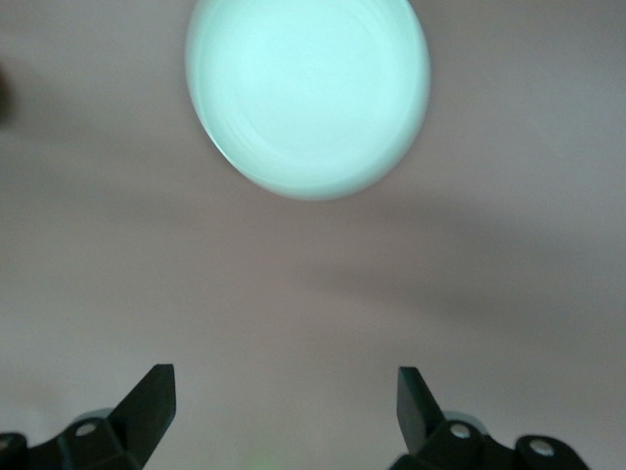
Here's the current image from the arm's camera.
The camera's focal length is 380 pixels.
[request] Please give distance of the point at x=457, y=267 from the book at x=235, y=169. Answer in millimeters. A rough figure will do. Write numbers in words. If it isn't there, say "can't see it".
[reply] can't see it
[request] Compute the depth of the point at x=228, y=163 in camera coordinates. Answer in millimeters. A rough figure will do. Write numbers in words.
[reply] four hundred fourteen millimetres
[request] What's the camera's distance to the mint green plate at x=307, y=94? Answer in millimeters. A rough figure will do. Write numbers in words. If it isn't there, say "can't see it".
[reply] three hundred eighty-two millimetres
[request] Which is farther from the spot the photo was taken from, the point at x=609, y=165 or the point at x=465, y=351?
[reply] the point at x=465, y=351
